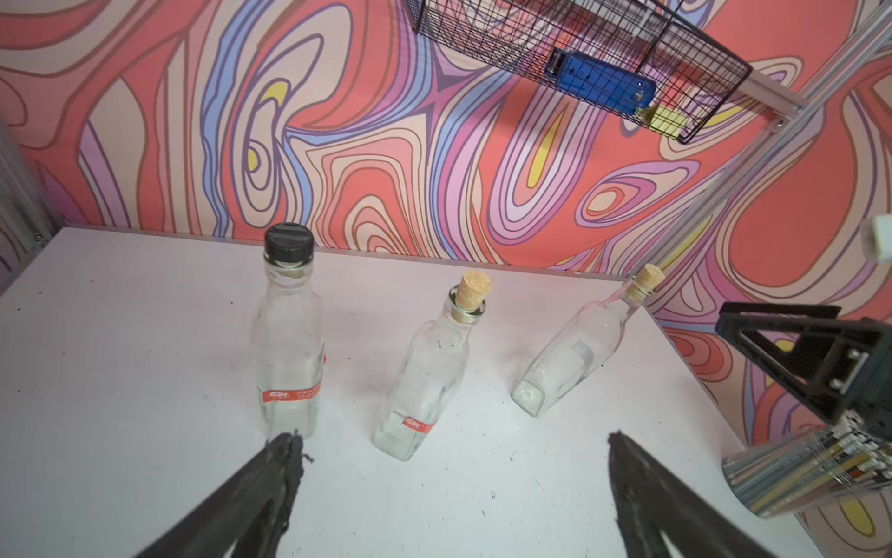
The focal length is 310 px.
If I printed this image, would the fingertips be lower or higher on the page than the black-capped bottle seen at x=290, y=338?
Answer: The fingertips are lower in the image.
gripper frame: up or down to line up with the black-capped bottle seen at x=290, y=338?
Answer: In the gripper frame, the vertical direction toward the black-capped bottle seen at x=290, y=338 is down.
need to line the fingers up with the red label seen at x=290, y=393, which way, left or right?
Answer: Relative to my fingers, the red label seen at x=290, y=393 is on my left.
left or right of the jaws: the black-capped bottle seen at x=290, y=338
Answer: Aligning the TCP with the black-capped bottle seen at x=290, y=338 requires a shift to the left.
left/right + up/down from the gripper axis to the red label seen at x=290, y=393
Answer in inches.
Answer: The alignment correction needed for the red label seen at x=290, y=393 in the tool frame is 5.6 inches to the left and 5.0 inches down.
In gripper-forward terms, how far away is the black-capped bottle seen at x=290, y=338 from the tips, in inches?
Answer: The forward distance from the fingertips along the approach axis to the black-capped bottle seen at x=290, y=338 is 5.1 inches.
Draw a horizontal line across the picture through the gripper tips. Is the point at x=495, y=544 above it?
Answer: No.
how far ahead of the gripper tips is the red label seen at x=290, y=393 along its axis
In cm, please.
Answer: Ignoring sideways offset, the red label seen at x=290, y=393 is ahead of the fingertips along the gripper's pointing direction by 14.2 centimetres.
